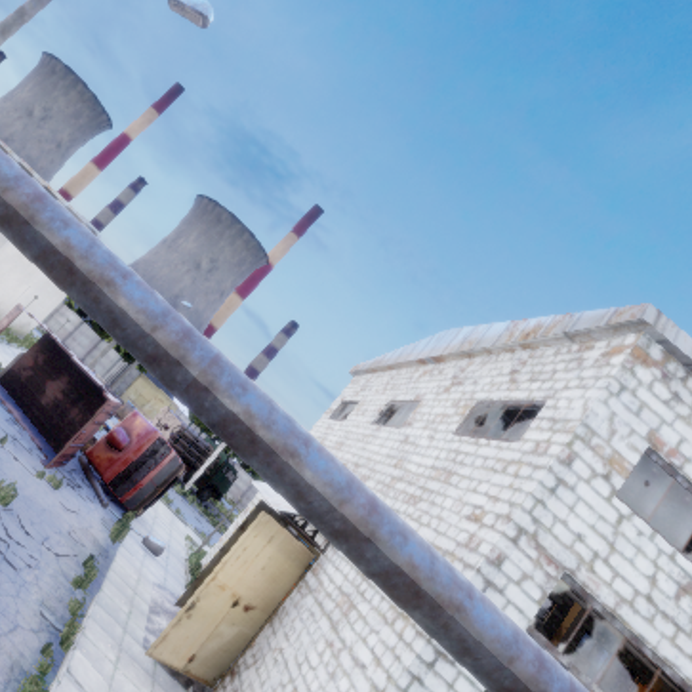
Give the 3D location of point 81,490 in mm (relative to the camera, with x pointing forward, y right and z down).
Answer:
(21646, -9647, 5192)

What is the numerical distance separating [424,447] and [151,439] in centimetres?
1302

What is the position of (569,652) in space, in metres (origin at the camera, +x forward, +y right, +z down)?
(30.67, 9.22, 12.97)

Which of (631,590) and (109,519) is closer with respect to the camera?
(631,590)

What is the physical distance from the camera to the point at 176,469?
26.0 m

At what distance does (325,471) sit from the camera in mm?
5540

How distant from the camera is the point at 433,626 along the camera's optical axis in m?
5.74

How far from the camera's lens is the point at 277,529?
14969 mm

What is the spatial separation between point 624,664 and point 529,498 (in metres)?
24.9

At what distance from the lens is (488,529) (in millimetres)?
11078

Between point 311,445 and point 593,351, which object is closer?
point 311,445

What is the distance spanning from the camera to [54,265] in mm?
5093

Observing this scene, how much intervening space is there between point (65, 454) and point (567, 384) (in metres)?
16.8

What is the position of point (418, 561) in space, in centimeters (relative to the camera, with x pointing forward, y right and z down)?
(568, 55, 178)

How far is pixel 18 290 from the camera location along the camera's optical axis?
114 ft

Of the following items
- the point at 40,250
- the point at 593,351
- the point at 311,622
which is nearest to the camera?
the point at 40,250

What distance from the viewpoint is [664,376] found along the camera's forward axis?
1170cm

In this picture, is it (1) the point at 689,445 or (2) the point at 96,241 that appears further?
(1) the point at 689,445

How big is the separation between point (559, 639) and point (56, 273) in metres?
30.3

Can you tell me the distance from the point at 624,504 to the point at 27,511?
13.7 m

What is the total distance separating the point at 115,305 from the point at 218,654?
12.6 m

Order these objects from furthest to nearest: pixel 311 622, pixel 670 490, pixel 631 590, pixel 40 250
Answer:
pixel 670 490 > pixel 311 622 > pixel 631 590 > pixel 40 250

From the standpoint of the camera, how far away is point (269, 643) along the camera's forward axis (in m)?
14.8
